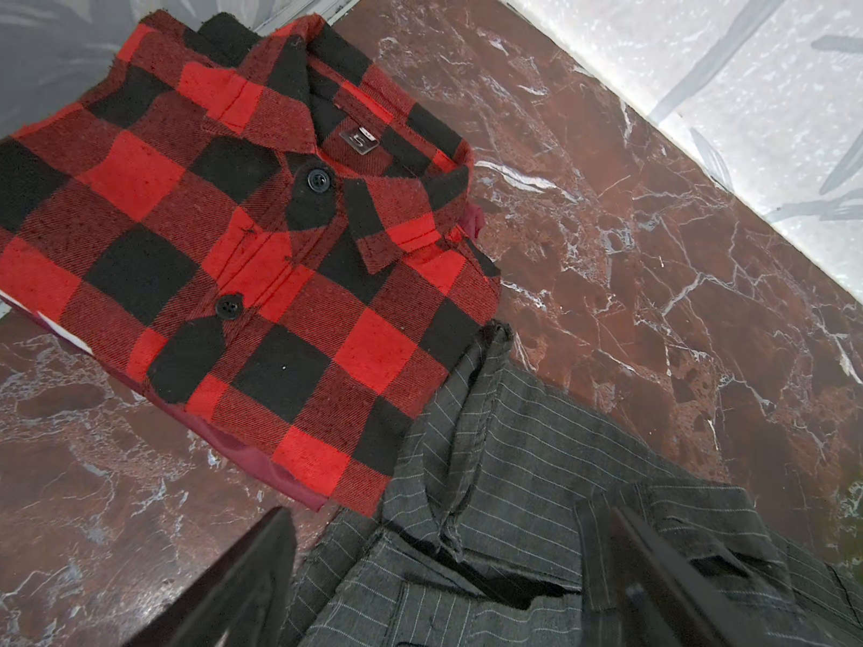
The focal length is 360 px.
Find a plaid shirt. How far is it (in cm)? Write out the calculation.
Pixel: (256, 261)
Opposite edges: (137, 382), (359, 52)
Span in pixels = √((359 - 137)² + (382 - 52)²) = 398 px
Real span ≈ 23.5 cm
Distance from the camera = focal length × real span / span in pixels = 360 × 23.5 / 398 = 21.3 cm
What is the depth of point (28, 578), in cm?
19.5
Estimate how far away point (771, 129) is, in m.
0.420
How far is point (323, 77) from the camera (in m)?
0.244
